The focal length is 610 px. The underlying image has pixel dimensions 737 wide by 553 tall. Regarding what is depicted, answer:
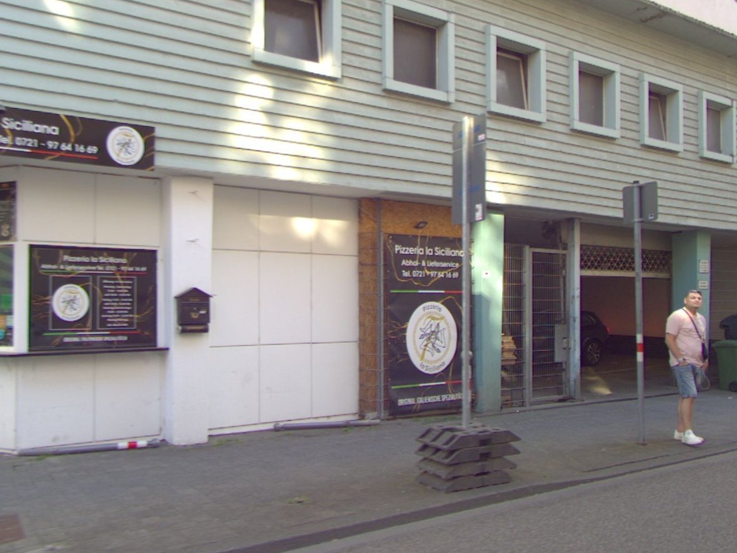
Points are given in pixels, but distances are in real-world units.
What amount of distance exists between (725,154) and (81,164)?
12239mm

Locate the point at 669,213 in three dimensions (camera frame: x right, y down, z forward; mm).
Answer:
(5497, -1105, 12134)

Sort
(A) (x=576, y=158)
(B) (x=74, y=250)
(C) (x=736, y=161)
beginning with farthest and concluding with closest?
(C) (x=736, y=161)
(A) (x=576, y=158)
(B) (x=74, y=250)

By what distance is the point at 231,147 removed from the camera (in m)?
6.85

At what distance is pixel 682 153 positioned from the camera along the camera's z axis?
12454mm

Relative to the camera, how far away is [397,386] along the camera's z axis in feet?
28.5

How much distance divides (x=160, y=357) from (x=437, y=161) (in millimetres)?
4531

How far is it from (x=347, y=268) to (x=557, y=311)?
14.7ft

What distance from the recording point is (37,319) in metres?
6.15

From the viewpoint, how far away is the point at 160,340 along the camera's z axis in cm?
692

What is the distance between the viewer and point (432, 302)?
9115 millimetres

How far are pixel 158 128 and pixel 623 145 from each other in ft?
27.2

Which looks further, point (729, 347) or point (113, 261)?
point (729, 347)

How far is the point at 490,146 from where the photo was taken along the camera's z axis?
9424 millimetres

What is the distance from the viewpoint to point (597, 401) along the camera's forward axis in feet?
33.1

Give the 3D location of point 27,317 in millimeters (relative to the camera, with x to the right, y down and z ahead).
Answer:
(-3603, 415, 6116)

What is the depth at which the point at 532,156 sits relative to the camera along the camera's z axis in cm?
984

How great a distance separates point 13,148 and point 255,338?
348cm

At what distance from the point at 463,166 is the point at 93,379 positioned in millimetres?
4435

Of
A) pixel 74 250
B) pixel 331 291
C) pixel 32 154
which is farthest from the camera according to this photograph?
pixel 331 291

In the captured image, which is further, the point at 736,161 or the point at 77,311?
the point at 736,161

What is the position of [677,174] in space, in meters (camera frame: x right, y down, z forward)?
(5.69, -1.82, 12.29)

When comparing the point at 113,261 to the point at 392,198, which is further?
the point at 392,198
